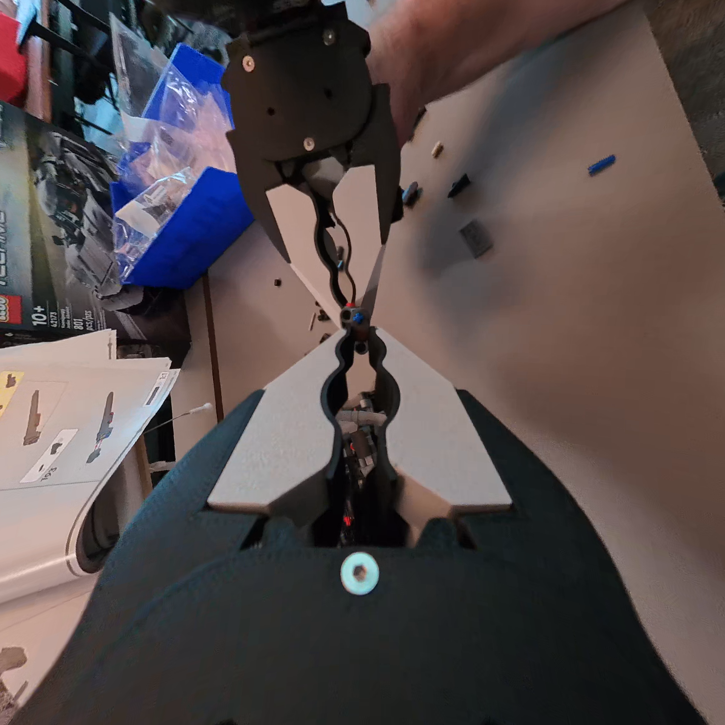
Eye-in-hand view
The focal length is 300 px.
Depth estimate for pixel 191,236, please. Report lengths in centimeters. 45.4 centimeters
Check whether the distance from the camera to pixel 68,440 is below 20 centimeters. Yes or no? no
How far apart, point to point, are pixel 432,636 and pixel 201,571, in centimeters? 3.7 centimeters
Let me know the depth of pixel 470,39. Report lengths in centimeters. 20.4 centimeters
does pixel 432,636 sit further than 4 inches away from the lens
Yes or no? no
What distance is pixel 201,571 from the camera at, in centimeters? 5.0 centimeters
